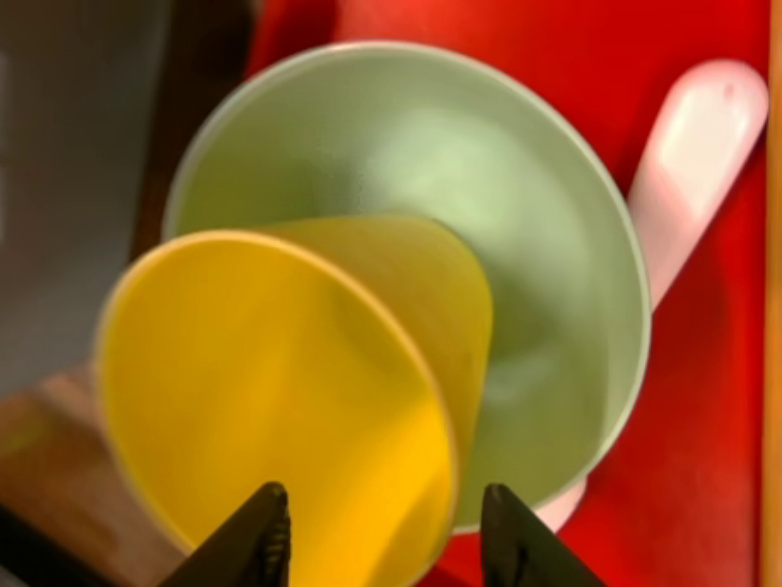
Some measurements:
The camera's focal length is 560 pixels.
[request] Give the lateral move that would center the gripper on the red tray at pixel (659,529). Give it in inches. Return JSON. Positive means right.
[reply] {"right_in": 3.4}
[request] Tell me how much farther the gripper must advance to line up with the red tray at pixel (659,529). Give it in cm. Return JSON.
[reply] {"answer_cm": 5.7}
